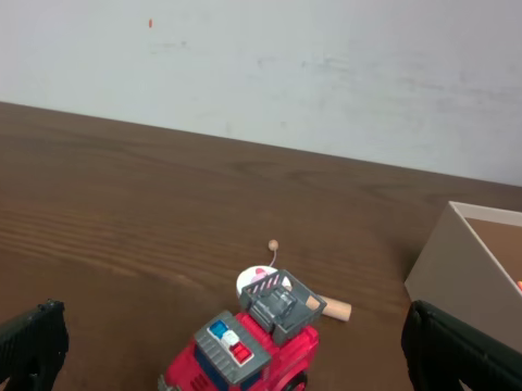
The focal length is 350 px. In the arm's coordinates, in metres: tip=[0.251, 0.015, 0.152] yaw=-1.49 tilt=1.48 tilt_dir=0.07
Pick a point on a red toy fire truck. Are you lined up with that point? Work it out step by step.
Red toy fire truck: at (250, 352)
Going straight down, the gripper lands: below the image
Offset right in the image ≈ 0.025 m
Offset up in the image ≈ 0.058 m
Image right, in the arm's axes = (cos(yaw), sin(yaw)) = (cos(-1.49), sin(-1.49)) = (0.081, -0.997)
Image up, in the arm's axes = (-sin(yaw), cos(yaw)) = (0.997, 0.081)
Move = offset right × image right + offset up × image up = 0.025 × (0.081, -0.997) + 0.058 × (0.997, 0.081) = (0.060, -0.020) m
Target = tip + move = (0.251, 0.015) + (0.060, -0.020) = (0.311, -0.005) m
Length of the move = √(0.060² + (-0.020)²) = 0.063 m
Lined up (within 0.02 m)? 0.063 ≥ 0.02, so no
